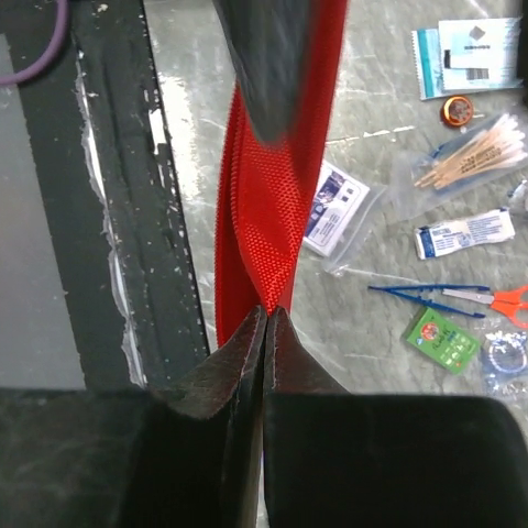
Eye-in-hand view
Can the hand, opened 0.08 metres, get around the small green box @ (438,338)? yes
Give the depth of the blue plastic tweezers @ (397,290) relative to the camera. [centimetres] 38.8 centimetres
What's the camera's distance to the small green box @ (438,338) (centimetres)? 37.4 centimetres
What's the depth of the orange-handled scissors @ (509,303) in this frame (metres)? 0.384 metres
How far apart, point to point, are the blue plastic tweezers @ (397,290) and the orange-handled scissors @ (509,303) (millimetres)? 101 millimetres
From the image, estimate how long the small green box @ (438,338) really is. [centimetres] 6.1 centimetres
